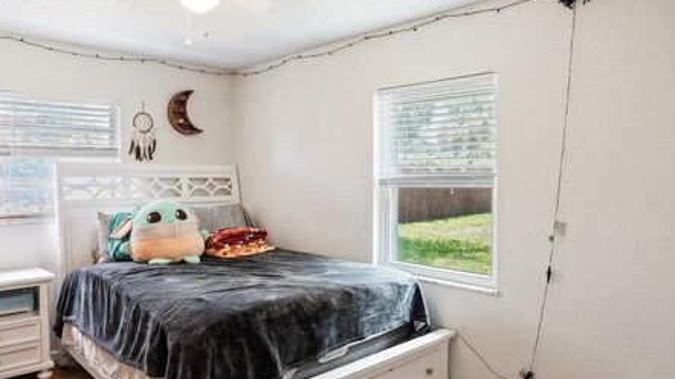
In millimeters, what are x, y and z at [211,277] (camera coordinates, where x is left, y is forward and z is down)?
(718, 2750, 497)

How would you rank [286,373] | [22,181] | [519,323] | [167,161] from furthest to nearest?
[167,161], [22,181], [519,323], [286,373]

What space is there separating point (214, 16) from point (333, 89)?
3.41ft

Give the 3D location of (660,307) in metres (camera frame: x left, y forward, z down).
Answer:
(-1.43, 2.31, 0.53)

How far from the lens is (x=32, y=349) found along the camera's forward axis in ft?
9.88

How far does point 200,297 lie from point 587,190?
195 centimetres

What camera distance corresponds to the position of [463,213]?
307 cm

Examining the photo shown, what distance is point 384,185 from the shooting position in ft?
11.2

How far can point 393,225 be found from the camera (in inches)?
134

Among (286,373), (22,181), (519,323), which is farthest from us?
(22,181)

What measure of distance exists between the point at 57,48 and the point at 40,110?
478mm

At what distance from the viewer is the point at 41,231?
339 cm

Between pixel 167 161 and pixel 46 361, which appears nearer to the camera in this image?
pixel 46 361

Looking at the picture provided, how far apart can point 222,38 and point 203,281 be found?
1.82 m

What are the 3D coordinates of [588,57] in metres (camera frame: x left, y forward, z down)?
(-1.22, 2.49, -0.65)

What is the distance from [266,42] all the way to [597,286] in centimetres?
261

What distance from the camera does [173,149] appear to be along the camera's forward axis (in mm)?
4113

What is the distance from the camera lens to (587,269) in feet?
8.25

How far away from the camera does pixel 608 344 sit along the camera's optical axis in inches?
96.3

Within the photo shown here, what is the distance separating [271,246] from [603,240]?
232 cm

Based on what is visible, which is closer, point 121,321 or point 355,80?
point 121,321

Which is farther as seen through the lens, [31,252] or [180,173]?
[180,173]

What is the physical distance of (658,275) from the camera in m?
2.31
